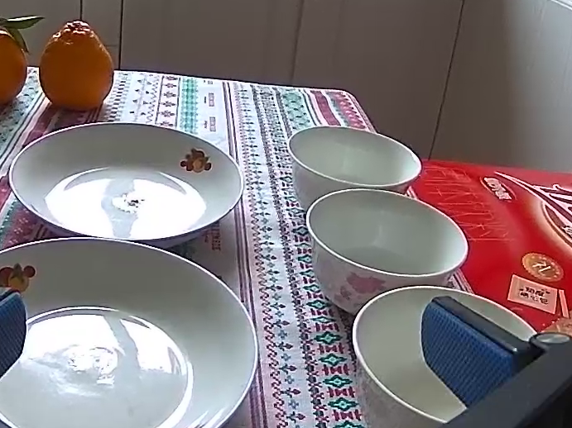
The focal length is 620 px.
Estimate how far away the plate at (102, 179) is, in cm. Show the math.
True span ≈ 18.1 cm
Edge pixels: (11, 166), (240, 196)
Span in pixels = √((240 - 11)² + (196 - 166)²) = 231 px
Distance from the camera = focal length × true span / span in pixels = 620 × 18.1 / 231 = 48.6 cm
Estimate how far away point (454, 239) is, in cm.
39.6
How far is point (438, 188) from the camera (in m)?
0.59
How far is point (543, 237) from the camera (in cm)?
52.0
